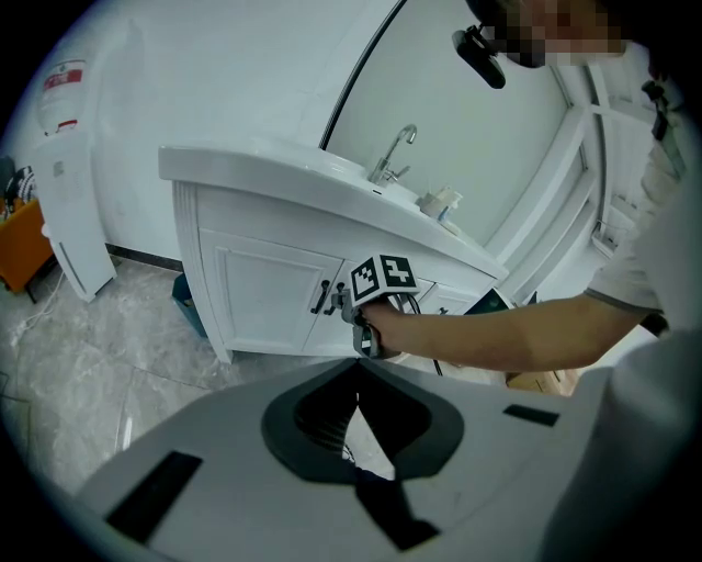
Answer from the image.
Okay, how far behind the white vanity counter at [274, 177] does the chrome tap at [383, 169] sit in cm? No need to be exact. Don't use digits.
Forty-one centimetres

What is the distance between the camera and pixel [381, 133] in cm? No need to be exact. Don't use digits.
Sixty-five centimetres

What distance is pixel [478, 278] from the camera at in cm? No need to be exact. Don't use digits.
Fifty centimetres

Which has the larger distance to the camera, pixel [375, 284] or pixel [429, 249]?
Pixel [429, 249]

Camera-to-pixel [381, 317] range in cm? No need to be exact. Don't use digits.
Twenty-three centimetres

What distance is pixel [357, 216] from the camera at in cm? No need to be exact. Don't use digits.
Twenty-six centimetres

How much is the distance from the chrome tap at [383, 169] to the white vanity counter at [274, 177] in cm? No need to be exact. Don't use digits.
Fifty-six centimetres

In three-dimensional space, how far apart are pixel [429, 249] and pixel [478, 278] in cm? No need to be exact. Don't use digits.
Thirty centimetres

